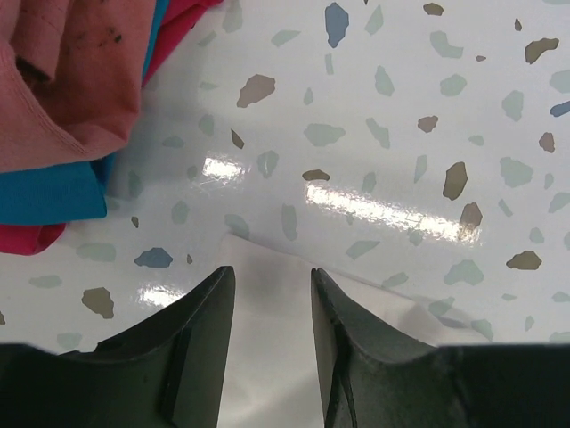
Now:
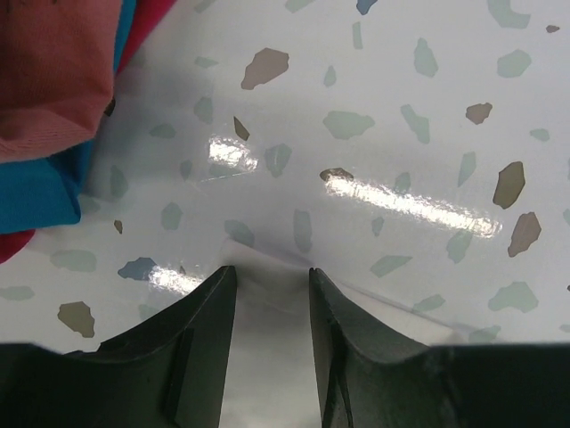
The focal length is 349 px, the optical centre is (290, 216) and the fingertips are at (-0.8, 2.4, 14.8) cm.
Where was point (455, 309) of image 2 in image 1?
[417, 284]
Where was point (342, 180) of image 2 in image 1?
[320, 179]
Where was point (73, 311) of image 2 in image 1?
[95, 296]
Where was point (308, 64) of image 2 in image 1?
[291, 87]
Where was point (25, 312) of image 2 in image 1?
[53, 298]
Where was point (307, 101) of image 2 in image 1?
[291, 116]
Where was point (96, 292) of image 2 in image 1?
[115, 278]
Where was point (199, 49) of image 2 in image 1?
[202, 75]
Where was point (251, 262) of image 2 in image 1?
[247, 252]
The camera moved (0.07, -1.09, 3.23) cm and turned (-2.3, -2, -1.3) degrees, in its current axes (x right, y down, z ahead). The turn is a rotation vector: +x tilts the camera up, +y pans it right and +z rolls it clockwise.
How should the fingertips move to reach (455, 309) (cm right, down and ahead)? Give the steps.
Same point in image 1: (417, 284)
Lens distortion: small
With the camera's turn undone = (417, 284) rotated by (2.3, 2, 1.3) degrees = (429, 273)
Shift in y = 273 - 309 = -36 px
Pixels from centre = 273 - 216 = 57 px
Depth = (focal length * move down - pixels from centre * move ahead) / shift = (349 * (-1.09) - 57 * 3.23) / (-36) = (-380.41 - 184.11) / (-36) = -564.52 / (-36) = 15.7 cm
Right of the camera = (x - centre x) * depth / focal length = (455 - 290) * 15.7 / 349 = 7.4 cm
Down from the camera = (y - centre y) * depth / focal length = (309 - 216) * 15.7 / 349 = 4.2 cm
Offset = (right, down, depth) - fingertips = (7.4, 4.2, 15.7) - (-0.8, 2.4, 14.8) = (8.2, 1.8, 0.9) cm
Between the fingers? no
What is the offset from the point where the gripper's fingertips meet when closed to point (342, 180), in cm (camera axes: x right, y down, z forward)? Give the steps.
Same point in image 1: (320, 179)
Lens distortion: small
With the camera's turn undone = (320, 179) rotated by (2.3, 2, 1.3) degrees = (333, 165)
Shift in y = 165 - 180 = -15 px
Pixels from centre = 165 - 216 = -51 px
Depth = (focal length * move down - pixels from centre * move ahead) / shift = (349 * (-1.09) - (-51) * 3.23) / (-15) = (-380.41 - (-164.73)) / (-15) = -215.68 / (-15) = 14.4 cm
Right of the camera = (x - centre x) * depth / focal length = (342 - 290) * 14.4 / 349 = 2.1 cm
Down from the camera = (y - centre y) * depth / focal length = (180 - 216) * 14.4 / 349 = -1.5 cm
Offset = (right, down, depth) - fingertips = (2.1, -1.5, 14.4) - (-0.8, 2.4, 14.8) = (2.9, -3.9, -0.4) cm
Between the fingers? no
